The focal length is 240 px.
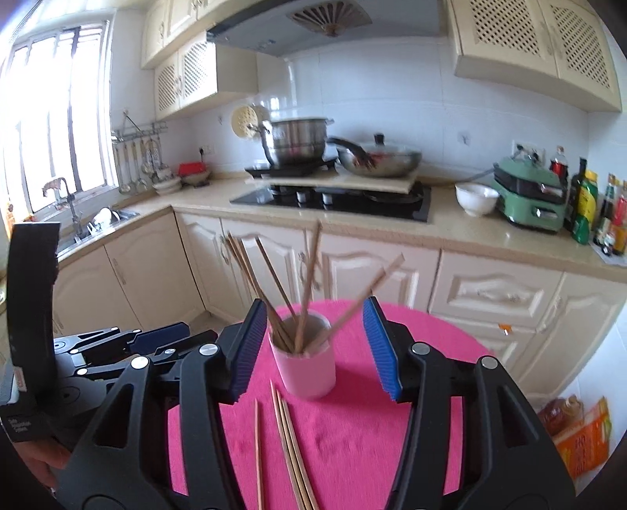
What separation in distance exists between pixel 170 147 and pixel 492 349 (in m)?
2.17

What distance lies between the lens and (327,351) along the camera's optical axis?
264mm

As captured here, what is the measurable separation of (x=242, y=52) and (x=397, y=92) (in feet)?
2.93

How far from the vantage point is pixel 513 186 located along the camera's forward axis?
1.737ft

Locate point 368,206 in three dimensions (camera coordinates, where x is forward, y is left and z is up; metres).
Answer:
(0.778, -0.173, 0.116)

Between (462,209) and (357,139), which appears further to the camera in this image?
(357,139)

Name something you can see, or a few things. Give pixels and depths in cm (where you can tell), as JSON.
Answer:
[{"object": "cup", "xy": [305, 369], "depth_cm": 26.0}, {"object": "sink", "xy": [98, 219]}, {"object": "loose chopsticks", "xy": [288, 439], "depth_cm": 23.0}]

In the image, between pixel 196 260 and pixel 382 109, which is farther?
pixel 196 260

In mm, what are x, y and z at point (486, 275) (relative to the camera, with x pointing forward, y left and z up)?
(519, -450, -89)

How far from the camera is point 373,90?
3.118 feet

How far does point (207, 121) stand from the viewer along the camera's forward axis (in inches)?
58.88

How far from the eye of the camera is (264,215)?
786mm

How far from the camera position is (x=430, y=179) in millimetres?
1002

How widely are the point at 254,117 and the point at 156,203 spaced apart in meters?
0.77

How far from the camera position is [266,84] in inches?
46.42

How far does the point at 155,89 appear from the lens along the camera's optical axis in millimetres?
1205

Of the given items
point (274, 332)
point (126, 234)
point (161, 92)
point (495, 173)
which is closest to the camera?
point (274, 332)

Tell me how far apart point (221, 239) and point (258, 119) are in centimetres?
75.4
